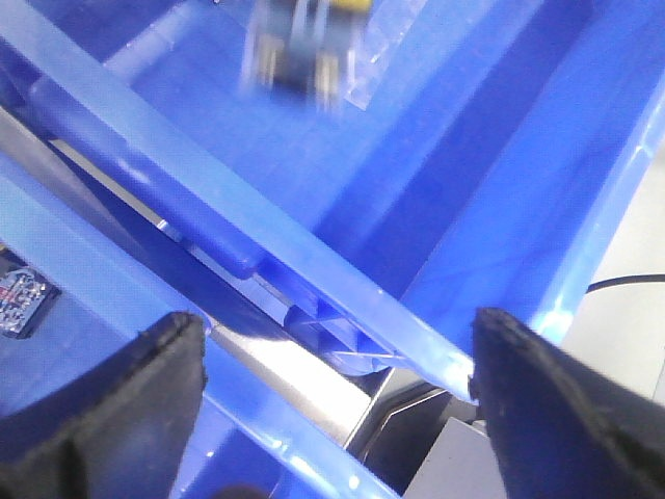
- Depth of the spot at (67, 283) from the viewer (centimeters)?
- 16.4 centimeters.
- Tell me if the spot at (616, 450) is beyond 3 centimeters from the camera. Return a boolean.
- True
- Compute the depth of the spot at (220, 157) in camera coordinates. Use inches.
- 14.0 inches.
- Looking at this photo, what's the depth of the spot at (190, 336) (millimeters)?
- 104 millimeters.
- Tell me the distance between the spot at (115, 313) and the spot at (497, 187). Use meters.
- 0.276 meters.
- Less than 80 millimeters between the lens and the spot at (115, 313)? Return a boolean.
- False
